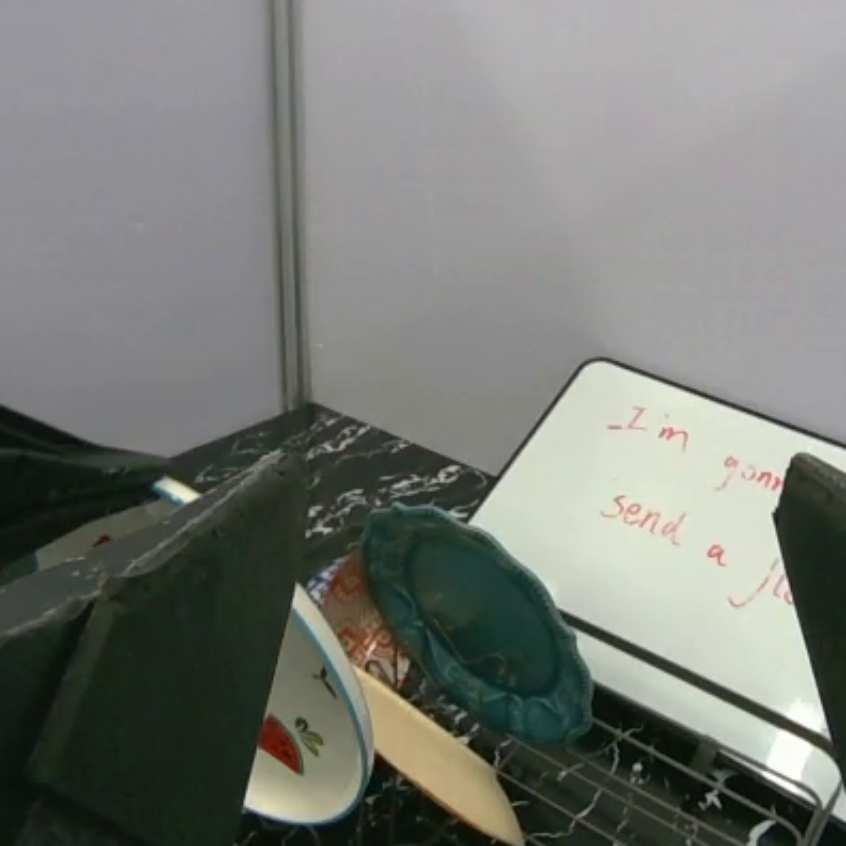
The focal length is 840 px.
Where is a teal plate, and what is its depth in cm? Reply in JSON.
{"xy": [466, 609], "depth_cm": 59.9}
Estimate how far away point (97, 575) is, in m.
0.089
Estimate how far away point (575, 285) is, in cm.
86.5
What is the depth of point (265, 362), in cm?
109.9
